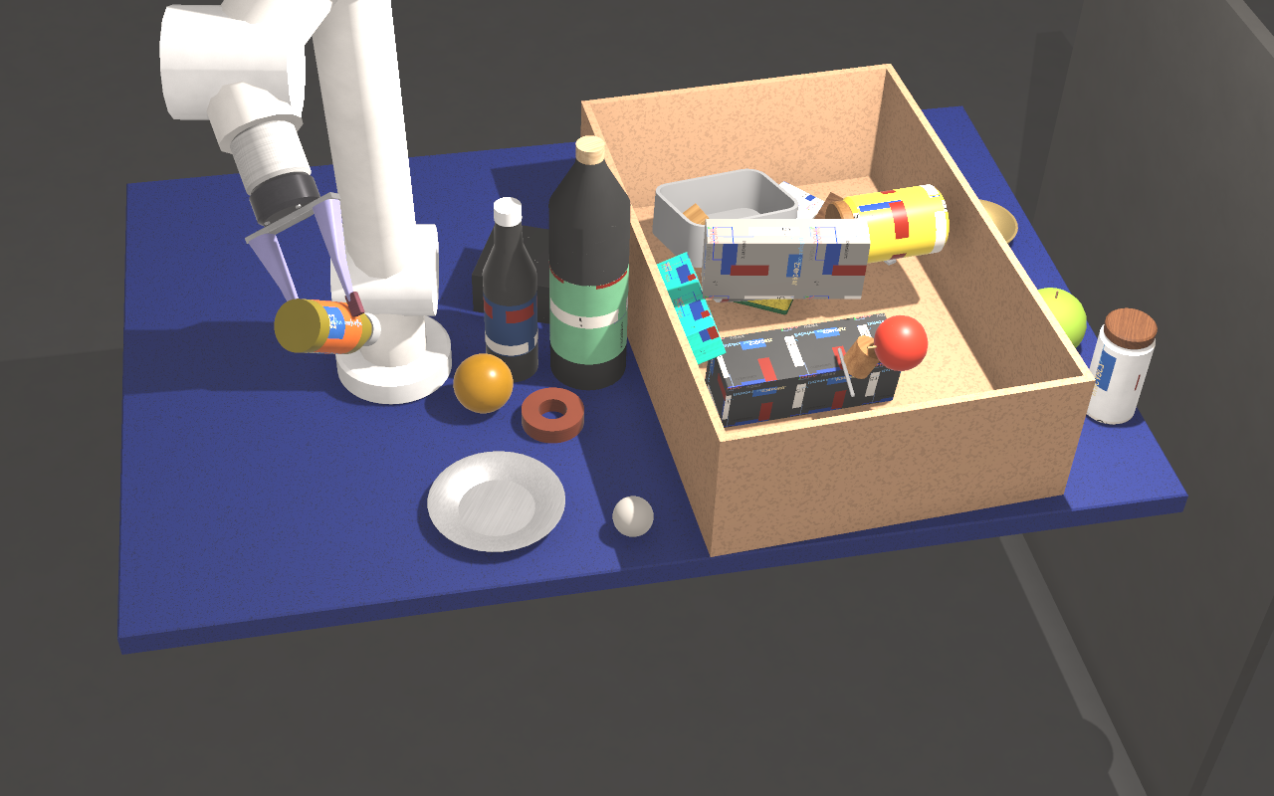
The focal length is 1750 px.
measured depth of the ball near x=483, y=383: 1.93 m
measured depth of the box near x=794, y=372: 1.92 m
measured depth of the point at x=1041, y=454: 1.85 m
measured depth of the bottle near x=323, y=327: 1.46 m
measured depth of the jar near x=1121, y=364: 1.92 m
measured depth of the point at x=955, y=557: 2.79 m
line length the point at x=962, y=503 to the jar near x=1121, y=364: 0.24 m
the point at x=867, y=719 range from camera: 2.55 m
